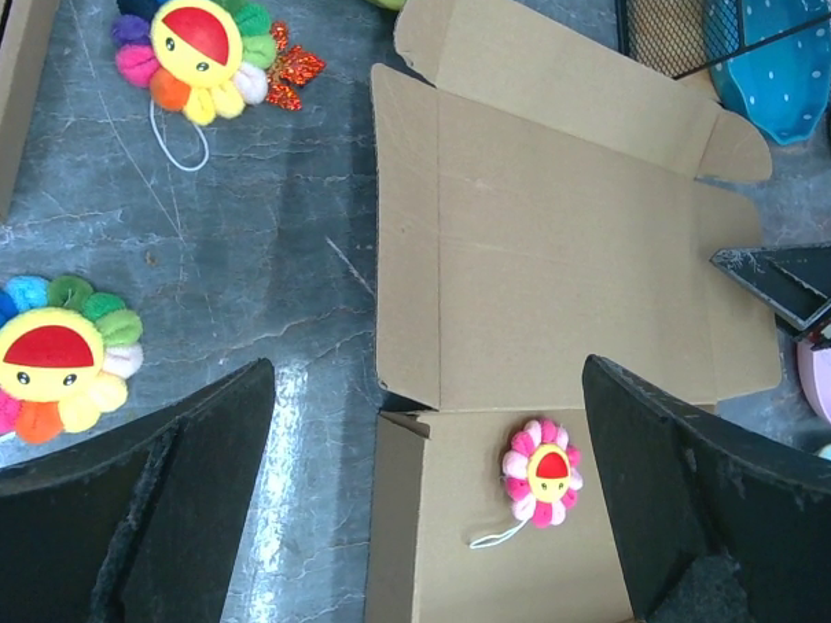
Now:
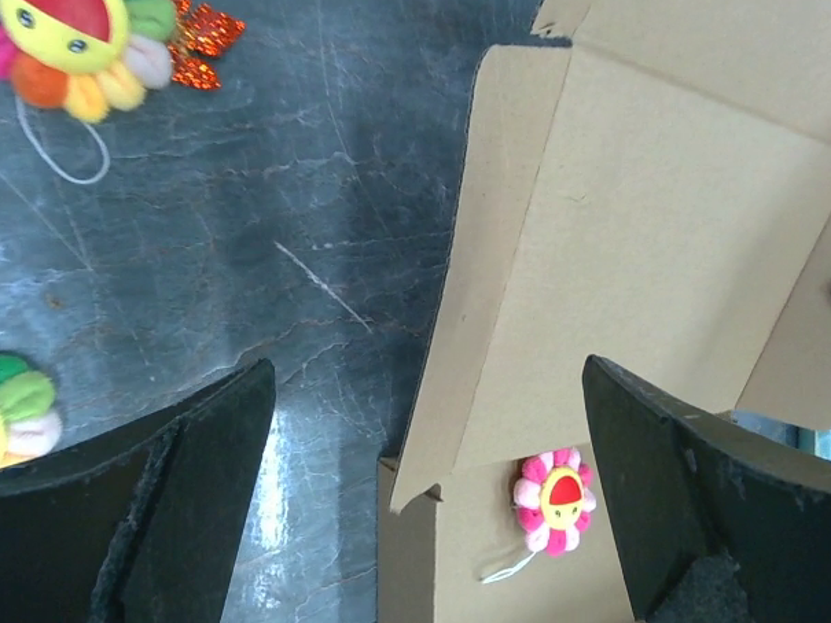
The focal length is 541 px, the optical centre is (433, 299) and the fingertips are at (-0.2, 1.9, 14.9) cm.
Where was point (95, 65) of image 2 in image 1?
[212, 81]
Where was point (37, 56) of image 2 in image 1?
[172, 72]
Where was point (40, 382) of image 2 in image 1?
[133, 318]
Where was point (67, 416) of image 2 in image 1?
[146, 353]
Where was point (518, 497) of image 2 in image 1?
[506, 467]
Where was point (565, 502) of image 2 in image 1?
[551, 477]
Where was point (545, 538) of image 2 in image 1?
[532, 509]
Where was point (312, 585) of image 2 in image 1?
[320, 543]
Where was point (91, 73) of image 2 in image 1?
[207, 87]
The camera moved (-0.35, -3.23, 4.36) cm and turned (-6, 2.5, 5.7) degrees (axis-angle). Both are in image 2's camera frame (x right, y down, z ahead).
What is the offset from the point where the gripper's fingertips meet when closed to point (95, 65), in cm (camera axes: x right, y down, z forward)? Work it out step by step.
Same point in image 1: (212, 81)
Lens distortion: small
Without the rotation = (212, 81) rotated by (6, -2.5, -5.7) degrees = (147, 33)
Shift in x = 147 - 95 = 52 px
Pixels from centre = 147 - 433 = -286 px
Depth = (focal length * move right - pixels from centre * move ahead) / shift = (541 * (-0.35) - (-286) * 4.36) / 52 = (-189.35 - (-1246.96)) / 52 = 1057.61 / 52 = 20.3 cm
Right of the camera: about -12.8 cm
Down from the camera: about -9.0 cm
From the fingertips = (right, down, depth) - fingertips = (-12.8, -9.0, 20.3) - (-0.2, 1.9, 14.9) = (-12.6, -10.9, 5.4) cm
Would closing now pinch that exact spot? no
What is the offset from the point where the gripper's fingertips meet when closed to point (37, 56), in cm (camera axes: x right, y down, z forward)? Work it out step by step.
Same point in image 1: (172, 72)
Lens distortion: small
Without the rotation = (172, 72) rotated by (6, -2.5, -5.7) degrees = (102, 27)
Shift in x = 102 - 37 = 65 px
Pixels from centre = 102 - 433 = -331 px
Depth = (focal length * move right - pixels from centre * move ahead) / shift = (541 * (-0.35) - (-331) * 4.36) / 65 = (-189.35 - (-1443.16)) / 65 = 1253.81 / 65 = 19.3 cm
Right of the camera: about -14.4 cm
Down from the camera: about -8.8 cm
From the fingertips = (right, down, depth) - fingertips = (-14.4, -8.8, 19.3) - (-0.2, 1.9, 14.9) = (-14.2, -10.7, 4.4) cm
Would closing now pinch that exact spot? no
